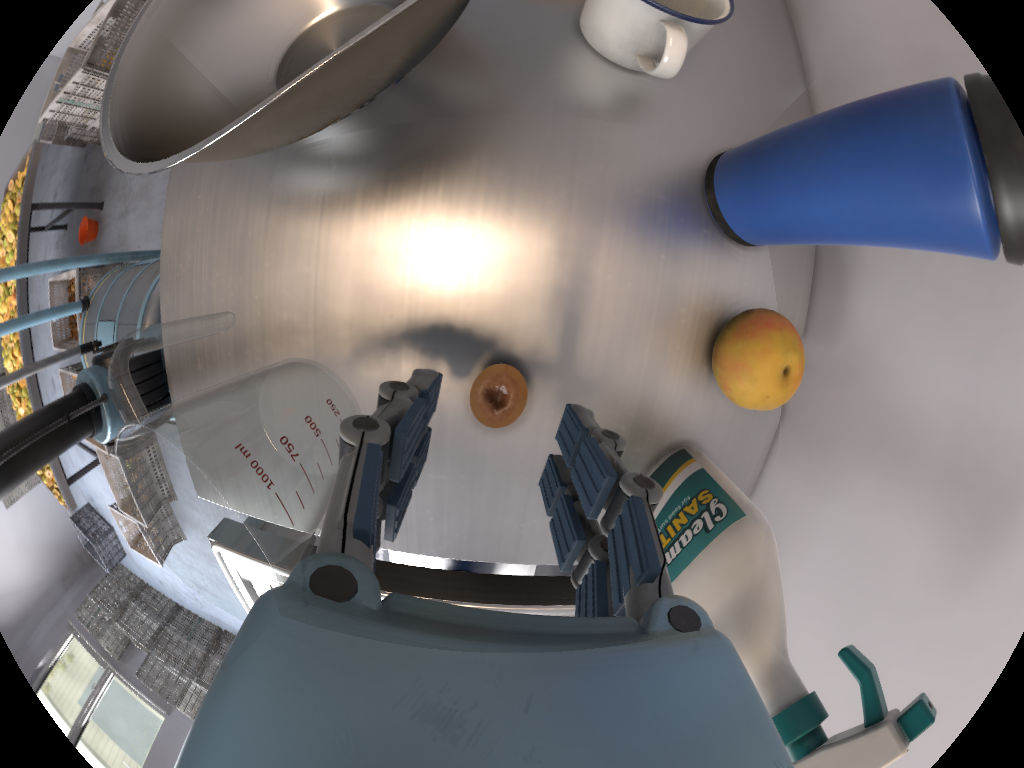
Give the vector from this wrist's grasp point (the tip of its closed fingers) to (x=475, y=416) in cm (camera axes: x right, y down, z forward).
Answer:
(-1.6, -0.8, 7.6)

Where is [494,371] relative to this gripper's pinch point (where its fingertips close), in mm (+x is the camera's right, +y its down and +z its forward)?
(-3, -37, 67)

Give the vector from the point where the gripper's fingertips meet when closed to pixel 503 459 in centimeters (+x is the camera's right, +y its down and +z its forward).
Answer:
(0.2, 2.6, 10.4)

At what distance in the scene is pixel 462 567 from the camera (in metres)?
1.186

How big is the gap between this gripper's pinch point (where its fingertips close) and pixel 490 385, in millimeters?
75

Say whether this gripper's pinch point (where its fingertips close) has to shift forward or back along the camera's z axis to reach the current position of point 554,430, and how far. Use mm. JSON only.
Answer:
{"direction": "forward", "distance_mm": 99}

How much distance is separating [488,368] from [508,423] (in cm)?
3.9

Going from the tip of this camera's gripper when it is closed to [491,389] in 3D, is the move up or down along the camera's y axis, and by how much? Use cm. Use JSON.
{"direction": "up", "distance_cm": 2.6}

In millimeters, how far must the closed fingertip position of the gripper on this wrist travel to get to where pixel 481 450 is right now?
104

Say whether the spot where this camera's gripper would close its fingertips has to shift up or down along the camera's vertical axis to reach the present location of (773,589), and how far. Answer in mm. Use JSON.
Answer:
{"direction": "down", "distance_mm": 80}

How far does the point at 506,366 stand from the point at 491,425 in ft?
0.135

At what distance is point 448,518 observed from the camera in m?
0.266

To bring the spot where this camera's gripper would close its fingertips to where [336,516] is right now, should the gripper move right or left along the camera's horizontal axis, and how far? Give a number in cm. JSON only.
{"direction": "left", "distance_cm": 2.8}

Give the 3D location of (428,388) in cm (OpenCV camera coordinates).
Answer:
(-3.3, 0.2, 13.1)

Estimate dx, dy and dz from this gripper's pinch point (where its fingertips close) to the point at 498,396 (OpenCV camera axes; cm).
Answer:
(-0.1, -2.1, 7.6)

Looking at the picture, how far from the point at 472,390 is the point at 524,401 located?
34 mm

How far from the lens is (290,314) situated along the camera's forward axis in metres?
0.210

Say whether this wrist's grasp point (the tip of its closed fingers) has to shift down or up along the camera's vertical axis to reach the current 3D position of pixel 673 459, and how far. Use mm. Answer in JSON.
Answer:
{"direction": "down", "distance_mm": 28}

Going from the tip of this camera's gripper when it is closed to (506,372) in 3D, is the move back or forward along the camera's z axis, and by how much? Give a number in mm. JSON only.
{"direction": "forward", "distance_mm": 68}

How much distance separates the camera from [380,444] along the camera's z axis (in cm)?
8.7
